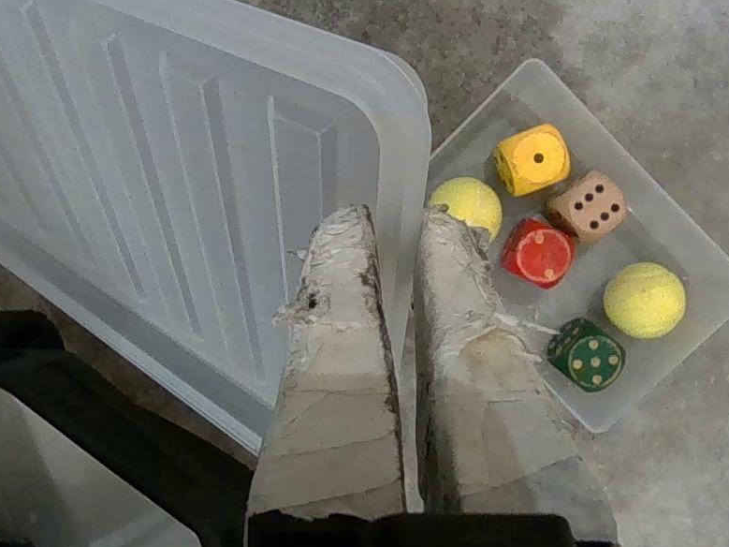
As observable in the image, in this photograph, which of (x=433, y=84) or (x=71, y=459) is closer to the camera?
(x=71, y=459)

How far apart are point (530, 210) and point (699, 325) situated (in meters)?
0.169

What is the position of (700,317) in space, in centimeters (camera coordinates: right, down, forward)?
(28.2, 3.7, 51.9)

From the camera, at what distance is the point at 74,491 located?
1.152 feet

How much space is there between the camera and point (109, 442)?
0.366 metres

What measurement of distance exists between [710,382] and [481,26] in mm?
401

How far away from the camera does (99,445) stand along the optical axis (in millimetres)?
358

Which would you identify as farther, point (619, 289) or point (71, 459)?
point (619, 289)

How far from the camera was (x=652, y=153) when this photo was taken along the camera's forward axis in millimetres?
569

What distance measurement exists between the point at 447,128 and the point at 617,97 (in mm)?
158

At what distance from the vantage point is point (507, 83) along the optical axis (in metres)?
0.499

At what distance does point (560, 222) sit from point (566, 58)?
156 millimetres

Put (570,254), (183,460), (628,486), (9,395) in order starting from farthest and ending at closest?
(628,486)
(570,254)
(183,460)
(9,395)

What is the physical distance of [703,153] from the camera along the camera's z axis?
57.0 cm

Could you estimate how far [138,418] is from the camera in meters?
0.413

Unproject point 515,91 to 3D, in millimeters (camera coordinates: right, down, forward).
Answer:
(126, -153, 512)

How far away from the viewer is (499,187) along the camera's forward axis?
0.554 metres

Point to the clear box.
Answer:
(713, 284)
